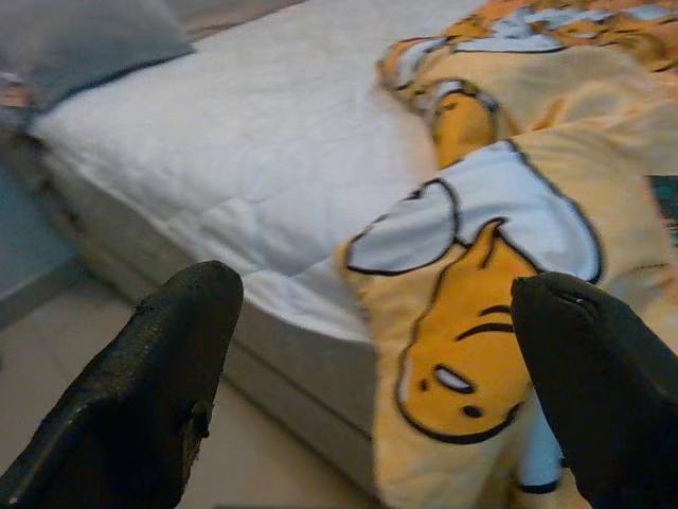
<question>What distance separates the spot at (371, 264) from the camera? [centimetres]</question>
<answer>39.0 cm</answer>
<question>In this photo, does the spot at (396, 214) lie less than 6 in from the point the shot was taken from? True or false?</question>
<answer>False</answer>
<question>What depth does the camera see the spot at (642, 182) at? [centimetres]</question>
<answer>36.7 cm</answer>
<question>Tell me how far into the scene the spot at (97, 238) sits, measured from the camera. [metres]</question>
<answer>1.006 m</answer>
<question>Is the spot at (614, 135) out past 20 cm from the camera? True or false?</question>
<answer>True</answer>
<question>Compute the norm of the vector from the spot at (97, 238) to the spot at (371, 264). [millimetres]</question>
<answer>860 mm</answer>
